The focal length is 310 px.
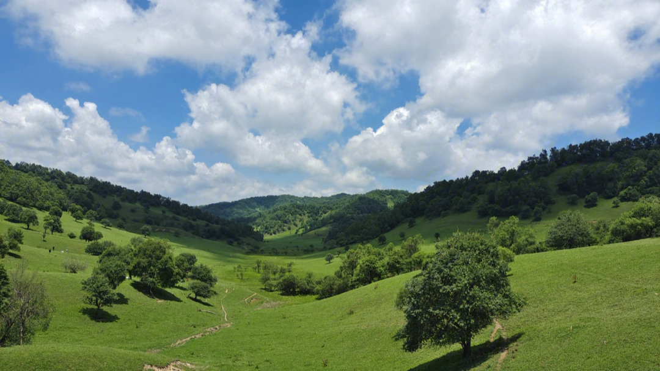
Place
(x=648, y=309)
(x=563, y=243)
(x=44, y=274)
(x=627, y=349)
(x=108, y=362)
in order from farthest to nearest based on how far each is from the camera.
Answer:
(x=563, y=243)
(x=44, y=274)
(x=108, y=362)
(x=648, y=309)
(x=627, y=349)

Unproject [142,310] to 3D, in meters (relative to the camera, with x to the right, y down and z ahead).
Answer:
(-35.01, 23.36, 57.81)

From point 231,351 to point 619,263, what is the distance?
51599 mm

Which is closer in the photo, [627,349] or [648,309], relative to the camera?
[627,349]

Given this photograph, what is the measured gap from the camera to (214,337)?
170 feet

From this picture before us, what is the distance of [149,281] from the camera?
67.4 meters

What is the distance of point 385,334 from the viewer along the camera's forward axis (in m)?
42.0

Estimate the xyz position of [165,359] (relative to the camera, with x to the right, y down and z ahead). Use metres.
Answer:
(-19.40, 20.48, 36.44)

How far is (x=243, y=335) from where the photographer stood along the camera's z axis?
175ft

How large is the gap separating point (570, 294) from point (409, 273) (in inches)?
1502

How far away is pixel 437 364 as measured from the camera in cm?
2944

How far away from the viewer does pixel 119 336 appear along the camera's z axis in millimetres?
45844

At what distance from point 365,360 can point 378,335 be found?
738 centimetres

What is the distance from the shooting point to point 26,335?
35656 millimetres

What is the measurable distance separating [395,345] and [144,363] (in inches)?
1110

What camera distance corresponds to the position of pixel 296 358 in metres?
40.1

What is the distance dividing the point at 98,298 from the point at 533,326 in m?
60.8

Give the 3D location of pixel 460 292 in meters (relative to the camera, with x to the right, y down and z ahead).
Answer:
(10.74, 8.83, 25.45)

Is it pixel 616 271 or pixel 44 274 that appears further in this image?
pixel 44 274

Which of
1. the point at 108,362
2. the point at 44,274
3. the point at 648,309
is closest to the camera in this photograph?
the point at 648,309

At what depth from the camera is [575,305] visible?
3117 cm

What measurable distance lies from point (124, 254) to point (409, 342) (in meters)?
75.4

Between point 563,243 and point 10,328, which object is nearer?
point 10,328
